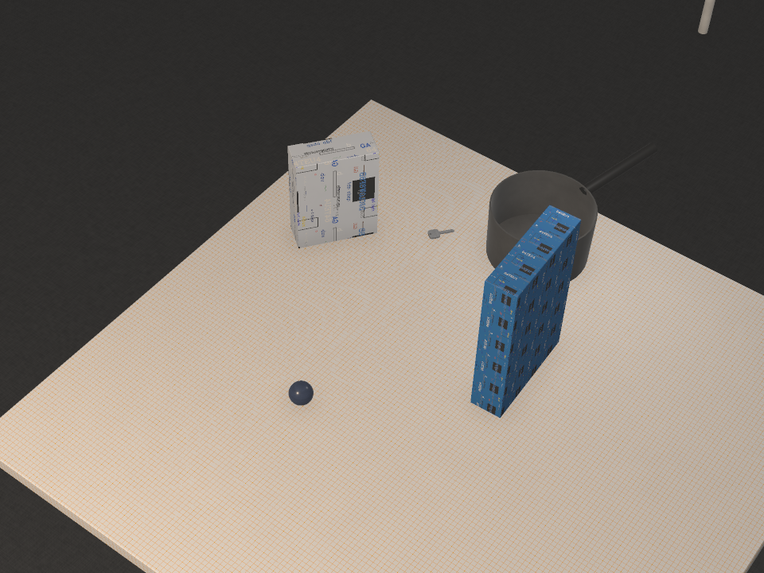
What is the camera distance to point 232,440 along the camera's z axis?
2.313 metres

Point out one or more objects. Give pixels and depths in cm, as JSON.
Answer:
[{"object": "ball", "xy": [301, 392], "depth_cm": 233.5}]

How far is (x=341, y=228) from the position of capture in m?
2.608

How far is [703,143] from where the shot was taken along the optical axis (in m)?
3.773

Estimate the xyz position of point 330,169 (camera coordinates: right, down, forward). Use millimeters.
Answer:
(-93, -210, 2489)

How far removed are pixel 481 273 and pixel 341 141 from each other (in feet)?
1.185

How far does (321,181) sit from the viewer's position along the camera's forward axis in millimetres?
2504

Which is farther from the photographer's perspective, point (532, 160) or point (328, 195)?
point (532, 160)

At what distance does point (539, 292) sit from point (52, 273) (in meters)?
1.583

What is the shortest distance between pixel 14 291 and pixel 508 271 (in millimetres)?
1614

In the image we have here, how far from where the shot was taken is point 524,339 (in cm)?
227.0

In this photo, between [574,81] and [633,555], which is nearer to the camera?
[633,555]

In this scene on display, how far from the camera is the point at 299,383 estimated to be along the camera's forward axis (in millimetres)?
2343

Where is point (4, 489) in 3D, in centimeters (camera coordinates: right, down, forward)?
(-81.3, 43.8, 296.8)

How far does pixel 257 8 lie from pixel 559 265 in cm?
215.2

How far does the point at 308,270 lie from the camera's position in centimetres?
257.8

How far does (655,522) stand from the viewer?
2.224 meters

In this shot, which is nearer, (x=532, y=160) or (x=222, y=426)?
(x=222, y=426)
